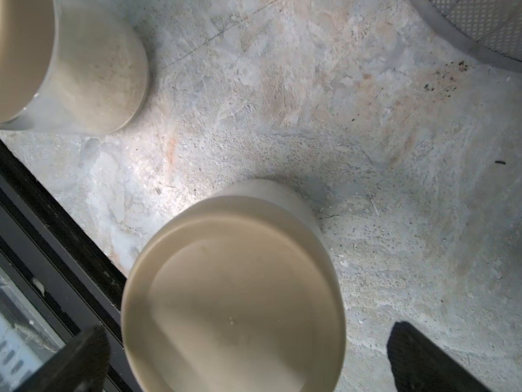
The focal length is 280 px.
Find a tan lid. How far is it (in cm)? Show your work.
Pixel: (235, 321)
Edges: (122, 316), (343, 311)
Size in the image = sqrt((343 - 122)**2 + (316 - 311)**2) = 221 px
Actual size ~ 7.8 cm
Distance = focal length * actual size / size in the image = 280 * 7.8 / 221 = 9.9 cm
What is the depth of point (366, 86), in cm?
19.2
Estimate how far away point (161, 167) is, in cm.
21.8
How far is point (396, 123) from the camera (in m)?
0.191
